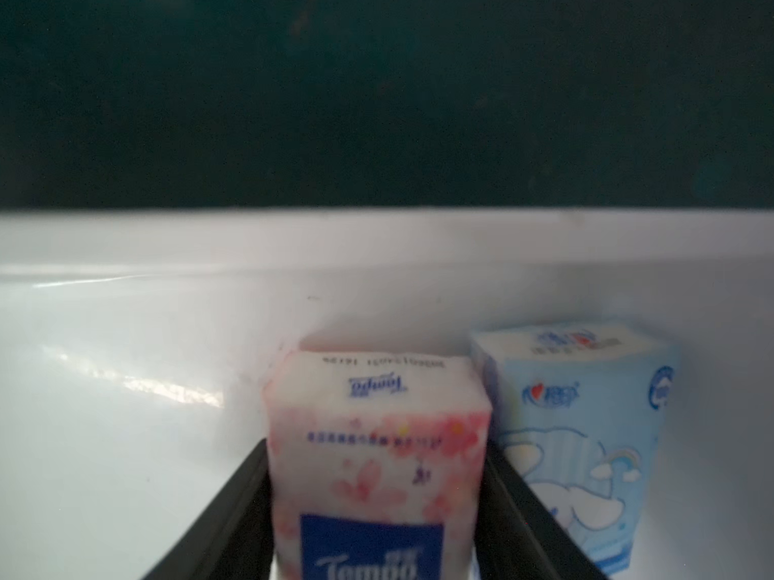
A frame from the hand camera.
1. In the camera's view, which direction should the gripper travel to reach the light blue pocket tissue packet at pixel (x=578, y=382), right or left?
Right.
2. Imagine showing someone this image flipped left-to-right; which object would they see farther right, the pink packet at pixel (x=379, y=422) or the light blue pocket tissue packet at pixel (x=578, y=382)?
The pink packet.
